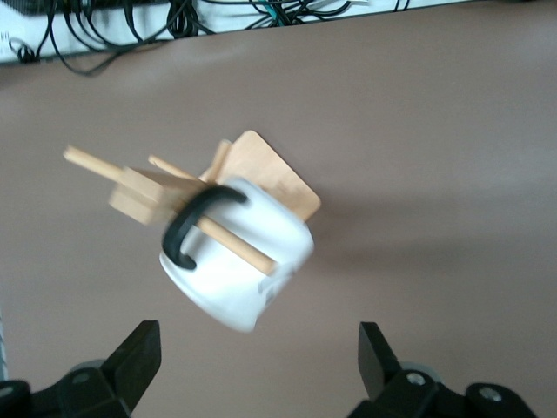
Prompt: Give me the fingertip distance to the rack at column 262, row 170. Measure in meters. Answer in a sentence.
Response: From the end effector fingertips to the rack at column 262, row 170 it is 0.378 meters.

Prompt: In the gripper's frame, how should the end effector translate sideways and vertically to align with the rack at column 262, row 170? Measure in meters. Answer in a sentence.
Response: To center the rack at column 262, row 170 on the tool axis, the gripper moves 0.019 meters left and 0.096 meters up.

